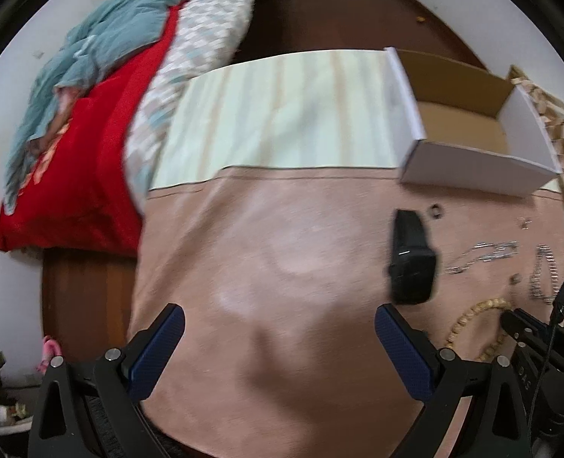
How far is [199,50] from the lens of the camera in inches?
12.72

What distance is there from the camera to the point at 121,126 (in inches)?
9.50

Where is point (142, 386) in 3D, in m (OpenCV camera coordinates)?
(-0.051, 0.057, 0.058)

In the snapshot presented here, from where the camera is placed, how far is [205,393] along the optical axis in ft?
0.59

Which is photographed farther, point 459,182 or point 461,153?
point 459,182

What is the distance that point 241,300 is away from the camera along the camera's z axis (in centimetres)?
19.8

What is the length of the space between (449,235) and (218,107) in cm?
30.5

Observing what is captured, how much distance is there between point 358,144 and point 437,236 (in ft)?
0.38

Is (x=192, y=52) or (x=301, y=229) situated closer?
(x=301, y=229)

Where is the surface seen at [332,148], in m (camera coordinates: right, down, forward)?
(0.051, -0.080, 0.217)

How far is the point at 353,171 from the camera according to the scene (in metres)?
0.21

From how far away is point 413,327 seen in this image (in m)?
0.16

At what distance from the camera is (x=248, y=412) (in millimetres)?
168

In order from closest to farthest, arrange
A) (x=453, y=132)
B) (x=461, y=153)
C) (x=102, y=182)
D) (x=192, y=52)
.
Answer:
(x=461, y=153) → (x=453, y=132) → (x=102, y=182) → (x=192, y=52)

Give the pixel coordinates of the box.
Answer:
(473, 166)

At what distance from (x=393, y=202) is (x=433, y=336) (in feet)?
0.41

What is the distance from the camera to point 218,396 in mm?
177

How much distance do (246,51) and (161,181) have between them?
45.33 inches

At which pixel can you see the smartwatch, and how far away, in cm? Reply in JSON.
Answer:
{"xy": [413, 261], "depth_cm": 13.2}
